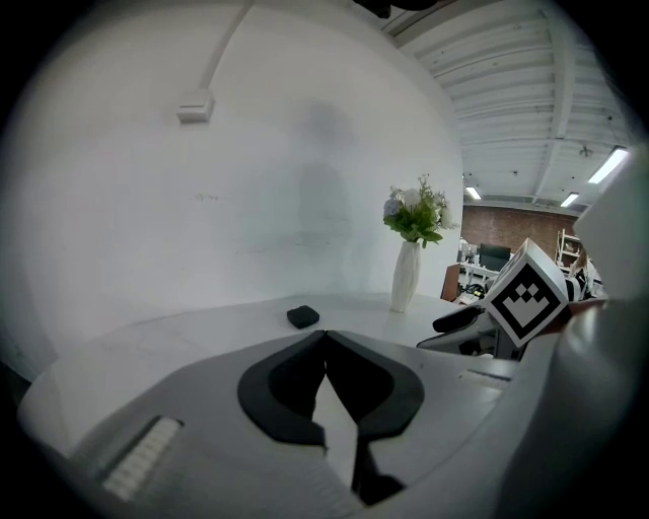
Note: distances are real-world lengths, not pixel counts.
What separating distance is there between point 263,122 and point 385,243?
0.665 metres

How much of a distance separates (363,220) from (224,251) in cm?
49.9

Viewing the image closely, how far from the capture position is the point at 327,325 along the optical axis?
14.36 inches

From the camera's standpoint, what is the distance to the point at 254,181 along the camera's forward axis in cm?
38.2

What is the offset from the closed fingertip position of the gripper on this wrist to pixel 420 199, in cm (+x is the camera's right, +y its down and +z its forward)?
(21.1, -18.8, 19.1)

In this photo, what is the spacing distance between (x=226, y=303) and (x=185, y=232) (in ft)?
0.771

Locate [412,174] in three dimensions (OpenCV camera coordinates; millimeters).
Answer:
(473, -449, 693)

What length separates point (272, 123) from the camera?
14.15 inches

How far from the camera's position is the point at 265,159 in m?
0.381

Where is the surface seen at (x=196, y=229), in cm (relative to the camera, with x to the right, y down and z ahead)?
(-34.2, -7.7, 33.5)

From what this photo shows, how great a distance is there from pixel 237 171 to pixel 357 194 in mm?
414

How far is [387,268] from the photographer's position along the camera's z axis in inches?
28.09

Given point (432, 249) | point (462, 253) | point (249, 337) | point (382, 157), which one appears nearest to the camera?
point (249, 337)

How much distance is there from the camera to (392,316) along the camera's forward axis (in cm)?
40.3

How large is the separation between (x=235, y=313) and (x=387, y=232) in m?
0.673

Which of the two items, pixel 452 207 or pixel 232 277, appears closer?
pixel 232 277

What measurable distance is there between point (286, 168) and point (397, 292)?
495mm

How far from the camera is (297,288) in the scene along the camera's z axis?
1.670 feet

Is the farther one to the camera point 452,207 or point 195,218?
point 452,207

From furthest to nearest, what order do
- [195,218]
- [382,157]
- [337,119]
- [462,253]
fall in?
1. [462,253]
2. [382,157]
3. [337,119]
4. [195,218]

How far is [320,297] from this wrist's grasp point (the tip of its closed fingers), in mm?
414

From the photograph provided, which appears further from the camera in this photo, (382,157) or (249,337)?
(382,157)

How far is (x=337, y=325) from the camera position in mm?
364

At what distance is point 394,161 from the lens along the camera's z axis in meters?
0.616

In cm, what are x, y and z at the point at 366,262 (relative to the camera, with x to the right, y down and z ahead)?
(18.2, 1.6, 63.7)

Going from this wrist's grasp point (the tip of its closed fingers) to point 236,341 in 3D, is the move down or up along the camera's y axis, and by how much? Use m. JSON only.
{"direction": "down", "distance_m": 0.128}

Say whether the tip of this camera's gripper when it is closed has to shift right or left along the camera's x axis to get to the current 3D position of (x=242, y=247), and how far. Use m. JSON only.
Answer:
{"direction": "left", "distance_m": 0.239}
